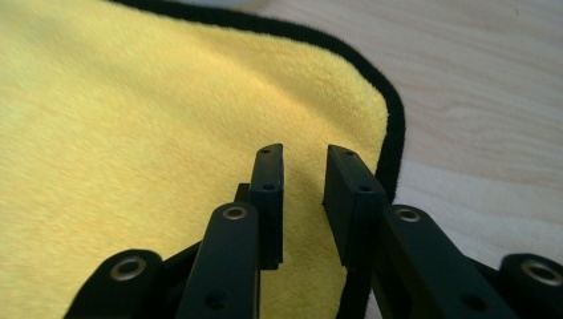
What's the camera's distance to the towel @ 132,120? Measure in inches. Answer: 5
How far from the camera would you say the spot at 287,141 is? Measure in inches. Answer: 5
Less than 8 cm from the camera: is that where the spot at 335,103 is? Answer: no
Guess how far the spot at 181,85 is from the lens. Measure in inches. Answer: 5
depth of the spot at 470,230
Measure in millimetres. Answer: 113
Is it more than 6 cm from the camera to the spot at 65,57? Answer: yes
